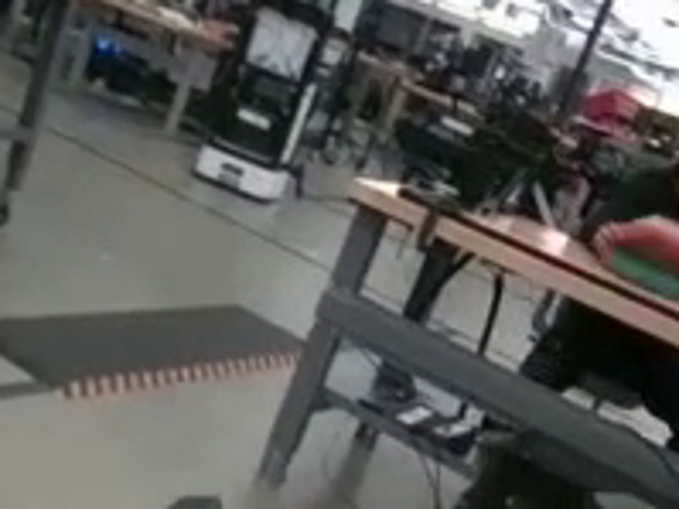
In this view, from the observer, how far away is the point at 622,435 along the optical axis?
2302 mm

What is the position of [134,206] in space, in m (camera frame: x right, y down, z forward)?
(-0.921, -0.207, 4.960)

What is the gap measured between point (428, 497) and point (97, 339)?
3.530ft

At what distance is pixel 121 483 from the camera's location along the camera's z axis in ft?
8.134

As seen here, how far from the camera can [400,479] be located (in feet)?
10.208

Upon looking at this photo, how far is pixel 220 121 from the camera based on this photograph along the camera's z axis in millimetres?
5652

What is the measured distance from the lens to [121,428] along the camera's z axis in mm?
2760

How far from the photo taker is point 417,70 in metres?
5.449

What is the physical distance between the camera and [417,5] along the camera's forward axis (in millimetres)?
5420

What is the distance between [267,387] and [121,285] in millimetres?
750

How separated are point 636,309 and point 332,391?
85.3 centimetres

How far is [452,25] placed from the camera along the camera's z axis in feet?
17.663

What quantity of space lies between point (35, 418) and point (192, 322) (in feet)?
3.878

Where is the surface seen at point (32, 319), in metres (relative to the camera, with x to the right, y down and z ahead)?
(-0.914, 0.195, 3.247)

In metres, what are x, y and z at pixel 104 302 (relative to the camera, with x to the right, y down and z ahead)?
(-0.777, 0.160, 3.614)

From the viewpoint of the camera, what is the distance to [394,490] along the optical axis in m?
3.020
